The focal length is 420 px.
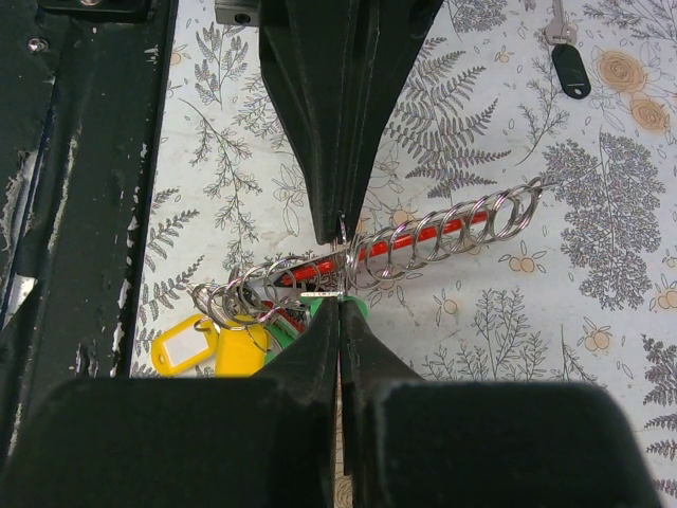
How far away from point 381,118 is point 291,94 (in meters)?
0.047

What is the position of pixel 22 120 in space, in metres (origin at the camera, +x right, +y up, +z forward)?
(-0.197, 0.086, 0.253)

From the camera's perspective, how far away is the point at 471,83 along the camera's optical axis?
0.298 metres

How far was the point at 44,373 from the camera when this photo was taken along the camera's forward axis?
0.695 ft

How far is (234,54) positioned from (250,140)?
0.071m

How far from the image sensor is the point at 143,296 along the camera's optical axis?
0.753 ft

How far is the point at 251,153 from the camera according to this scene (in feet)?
0.865

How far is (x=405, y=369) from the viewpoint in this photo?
0.276ft

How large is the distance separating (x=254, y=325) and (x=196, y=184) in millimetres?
120

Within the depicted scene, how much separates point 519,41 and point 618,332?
0.224 metres

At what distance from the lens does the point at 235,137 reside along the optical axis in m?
0.266

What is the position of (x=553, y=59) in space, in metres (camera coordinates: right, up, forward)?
(0.160, 0.151, 0.310)

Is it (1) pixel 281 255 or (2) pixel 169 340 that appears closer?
(2) pixel 169 340

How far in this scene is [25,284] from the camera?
224mm

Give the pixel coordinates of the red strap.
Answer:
[451, 228]

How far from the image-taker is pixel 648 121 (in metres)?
0.301

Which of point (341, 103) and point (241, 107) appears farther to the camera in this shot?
point (241, 107)
